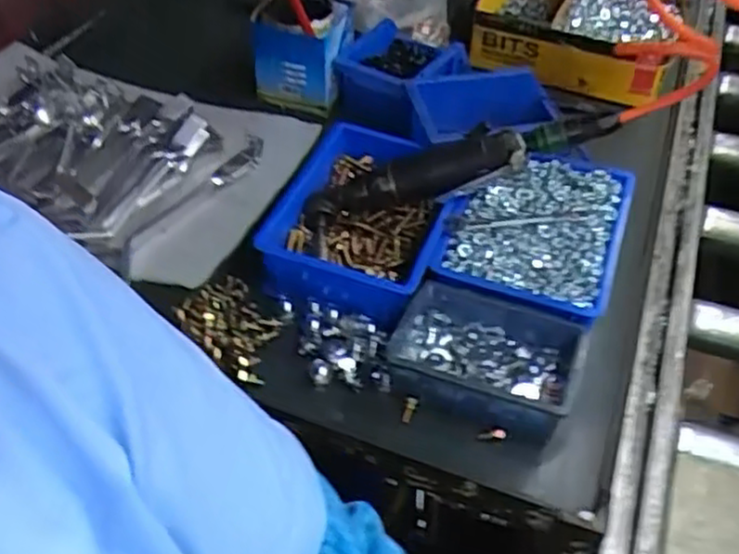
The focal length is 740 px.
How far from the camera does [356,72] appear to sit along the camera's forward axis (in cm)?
84.0

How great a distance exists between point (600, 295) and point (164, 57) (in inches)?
39.46

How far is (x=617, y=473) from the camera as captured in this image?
22.29 inches

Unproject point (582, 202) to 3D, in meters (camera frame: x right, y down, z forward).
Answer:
(0.199, -0.070, 0.688)

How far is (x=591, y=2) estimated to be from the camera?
38.89 inches

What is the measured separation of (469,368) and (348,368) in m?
0.100

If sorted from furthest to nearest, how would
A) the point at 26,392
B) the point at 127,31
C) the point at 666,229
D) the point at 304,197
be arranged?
the point at 127,31 > the point at 666,229 > the point at 304,197 > the point at 26,392

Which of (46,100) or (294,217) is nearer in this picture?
(294,217)

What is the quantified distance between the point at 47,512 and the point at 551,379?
1.463 ft

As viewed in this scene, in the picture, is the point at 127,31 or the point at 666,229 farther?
the point at 127,31

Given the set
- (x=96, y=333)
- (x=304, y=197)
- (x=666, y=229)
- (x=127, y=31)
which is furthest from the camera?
(x=127, y=31)

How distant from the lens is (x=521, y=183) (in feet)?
2.278

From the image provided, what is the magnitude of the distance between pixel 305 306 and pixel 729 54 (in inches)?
33.65

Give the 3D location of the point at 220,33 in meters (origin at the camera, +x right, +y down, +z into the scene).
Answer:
(-0.242, -0.393, 1.193)

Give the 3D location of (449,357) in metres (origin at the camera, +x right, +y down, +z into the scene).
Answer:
(0.067, 0.067, 0.613)

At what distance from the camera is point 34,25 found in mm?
1542

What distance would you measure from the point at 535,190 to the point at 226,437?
1.541 feet

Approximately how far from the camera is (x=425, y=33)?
976 millimetres

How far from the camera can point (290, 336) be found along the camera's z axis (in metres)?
0.638

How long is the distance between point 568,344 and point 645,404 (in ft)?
0.292

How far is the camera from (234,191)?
769 millimetres

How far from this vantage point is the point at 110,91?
84.2 cm

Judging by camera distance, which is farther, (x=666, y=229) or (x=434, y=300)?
(x=666, y=229)
